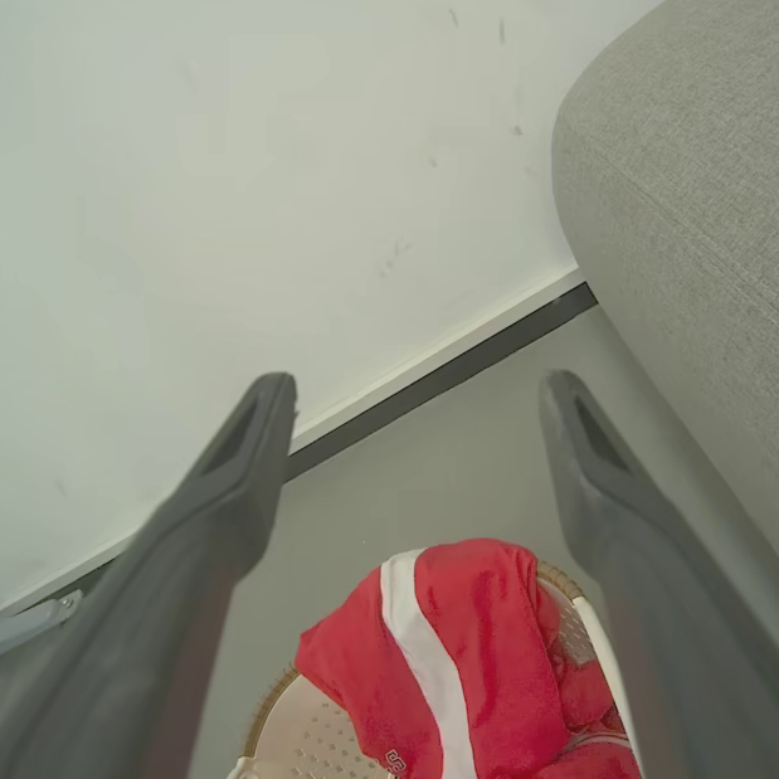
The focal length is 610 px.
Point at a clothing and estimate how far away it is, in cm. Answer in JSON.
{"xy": [434, 657], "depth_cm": 47.0}
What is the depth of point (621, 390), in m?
0.677
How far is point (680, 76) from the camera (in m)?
0.355
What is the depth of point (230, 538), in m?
0.083
